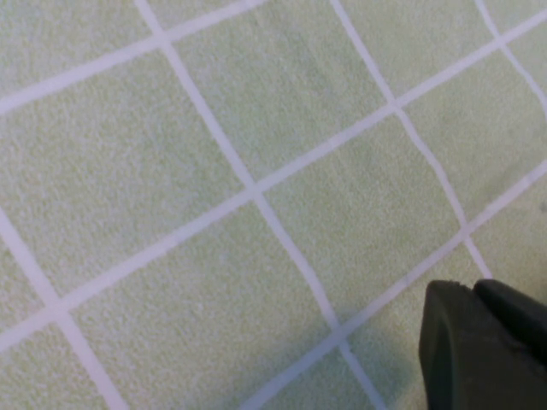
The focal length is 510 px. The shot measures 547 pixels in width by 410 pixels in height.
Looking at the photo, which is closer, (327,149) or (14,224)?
(14,224)

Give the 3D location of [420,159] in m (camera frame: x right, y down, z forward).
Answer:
(0.040, -0.014, 0.136)

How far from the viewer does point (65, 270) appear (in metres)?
0.100

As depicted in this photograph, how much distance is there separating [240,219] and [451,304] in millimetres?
47

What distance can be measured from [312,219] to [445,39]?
0.069 meters

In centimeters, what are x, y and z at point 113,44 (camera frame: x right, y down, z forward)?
(-3.3, -3.6, 11.0)

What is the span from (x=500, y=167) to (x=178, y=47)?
94 millimetres

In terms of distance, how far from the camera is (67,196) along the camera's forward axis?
0.336 ft

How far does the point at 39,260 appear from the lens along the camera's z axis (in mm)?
99

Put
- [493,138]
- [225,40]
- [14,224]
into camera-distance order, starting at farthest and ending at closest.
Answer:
[493,138], [225,40], [14,224]

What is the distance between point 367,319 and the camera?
0.123 m

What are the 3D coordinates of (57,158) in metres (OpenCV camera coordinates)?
(-0.042, -0.011, 0.103)

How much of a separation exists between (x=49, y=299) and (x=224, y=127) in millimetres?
51

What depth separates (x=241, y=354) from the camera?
0.359 ft

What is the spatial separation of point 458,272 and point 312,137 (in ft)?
0.173

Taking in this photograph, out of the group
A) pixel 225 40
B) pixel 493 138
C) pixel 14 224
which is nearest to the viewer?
pixel 14 224

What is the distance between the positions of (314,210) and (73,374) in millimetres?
61

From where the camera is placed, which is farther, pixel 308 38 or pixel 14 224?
pixel 308 38

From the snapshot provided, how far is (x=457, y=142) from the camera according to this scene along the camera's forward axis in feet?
0.466

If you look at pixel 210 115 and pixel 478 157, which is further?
pixel 478 157

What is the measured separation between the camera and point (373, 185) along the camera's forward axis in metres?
0.129

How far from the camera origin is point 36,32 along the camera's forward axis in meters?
0.105

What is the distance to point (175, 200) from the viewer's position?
0.361 feet
